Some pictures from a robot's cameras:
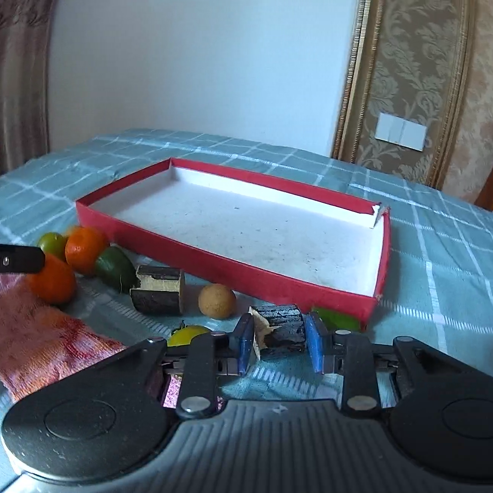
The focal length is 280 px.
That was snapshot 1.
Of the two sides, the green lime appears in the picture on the right.
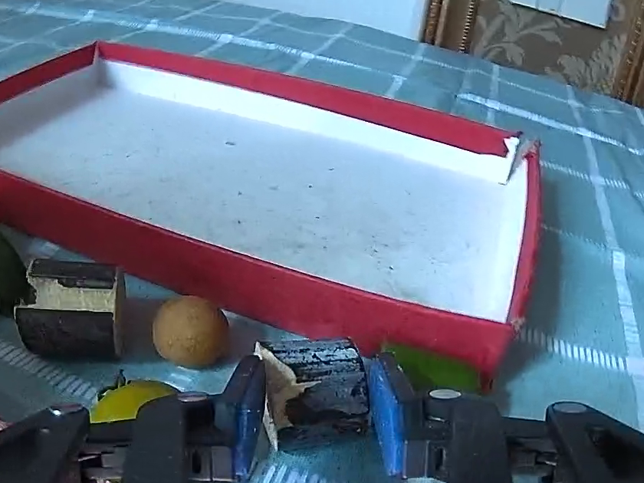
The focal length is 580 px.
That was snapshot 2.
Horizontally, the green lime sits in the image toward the right.
